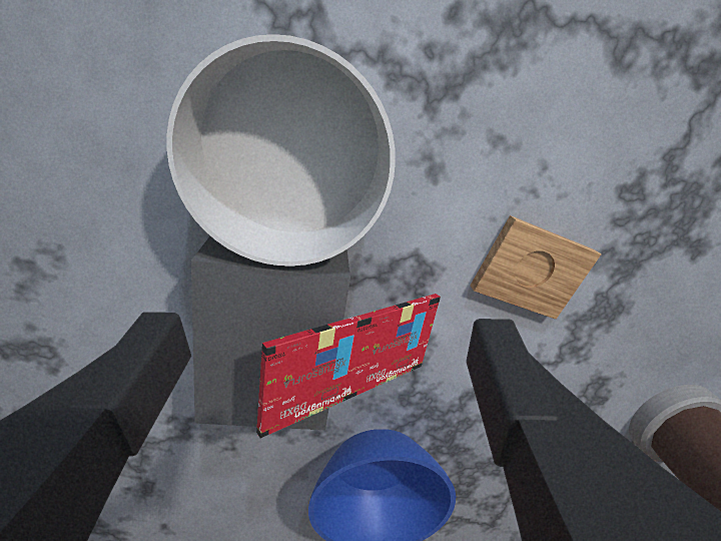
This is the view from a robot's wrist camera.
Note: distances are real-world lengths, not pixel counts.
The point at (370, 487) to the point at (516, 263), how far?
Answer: 28.1 centimetres
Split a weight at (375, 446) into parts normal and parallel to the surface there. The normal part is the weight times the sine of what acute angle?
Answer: 22°
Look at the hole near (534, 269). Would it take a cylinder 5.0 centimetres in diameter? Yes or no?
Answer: No
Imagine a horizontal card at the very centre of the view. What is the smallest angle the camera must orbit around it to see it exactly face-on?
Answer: 26°
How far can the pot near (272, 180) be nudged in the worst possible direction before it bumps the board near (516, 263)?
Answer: 10.6 centimetres
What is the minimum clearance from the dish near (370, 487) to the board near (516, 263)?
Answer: 15.0 centimetres
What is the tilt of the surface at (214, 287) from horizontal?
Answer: 0°
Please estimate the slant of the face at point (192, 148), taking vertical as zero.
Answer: 1°
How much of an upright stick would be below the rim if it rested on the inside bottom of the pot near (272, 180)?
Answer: 5.1 centimetres
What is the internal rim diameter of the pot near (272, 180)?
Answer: 11.6 centimetres
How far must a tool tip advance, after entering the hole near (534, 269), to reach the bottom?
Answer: 0.3 centimetres
